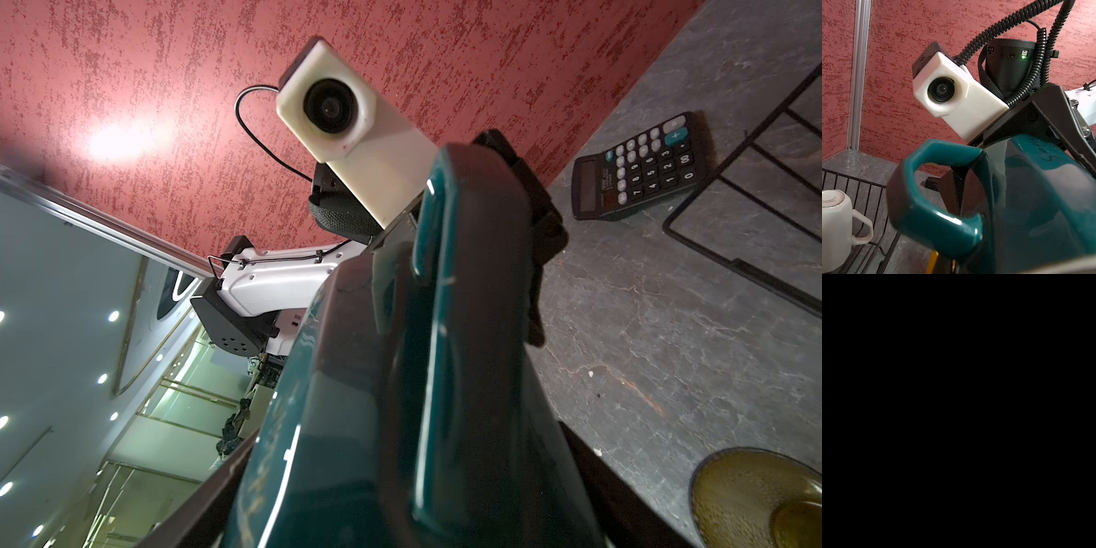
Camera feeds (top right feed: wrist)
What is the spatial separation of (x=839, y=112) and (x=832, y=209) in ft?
1.677

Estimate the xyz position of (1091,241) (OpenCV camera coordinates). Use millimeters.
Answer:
(33, 24, 47)

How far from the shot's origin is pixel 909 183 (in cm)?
6.1

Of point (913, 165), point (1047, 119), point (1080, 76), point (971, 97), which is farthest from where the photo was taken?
point (1080, 76)

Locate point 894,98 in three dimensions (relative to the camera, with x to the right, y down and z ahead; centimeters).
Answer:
(-25.7, -14.3, 76.2)

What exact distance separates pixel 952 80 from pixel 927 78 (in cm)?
1.9

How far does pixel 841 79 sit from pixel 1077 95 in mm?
729

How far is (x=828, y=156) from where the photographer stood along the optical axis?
71.4 centimetres

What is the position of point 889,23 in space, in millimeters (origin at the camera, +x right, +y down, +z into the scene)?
(-252, -385, 693)

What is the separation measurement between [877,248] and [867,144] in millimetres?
510

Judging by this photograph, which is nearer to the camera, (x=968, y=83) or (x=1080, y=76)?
(x=968, y=83)

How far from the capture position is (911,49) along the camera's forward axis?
708 mm

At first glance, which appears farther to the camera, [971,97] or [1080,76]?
[1080,76]

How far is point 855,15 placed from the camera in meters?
0.669

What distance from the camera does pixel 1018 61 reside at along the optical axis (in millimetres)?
200

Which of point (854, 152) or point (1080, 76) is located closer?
point (1080, 76)

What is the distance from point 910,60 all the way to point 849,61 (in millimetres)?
220

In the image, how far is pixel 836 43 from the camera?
2.025 ft

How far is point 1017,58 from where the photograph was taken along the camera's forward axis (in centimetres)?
19.9

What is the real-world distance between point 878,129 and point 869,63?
24.6 centimetres

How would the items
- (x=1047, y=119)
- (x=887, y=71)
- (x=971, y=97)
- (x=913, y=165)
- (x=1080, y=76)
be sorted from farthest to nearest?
(x=887, y=71)
(x=1080, y=76)
(x=971, y=97)
(x=1047, y=119)
(x=913, y=165)

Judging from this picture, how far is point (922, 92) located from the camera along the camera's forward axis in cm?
13.6

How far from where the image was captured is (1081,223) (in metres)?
0.051
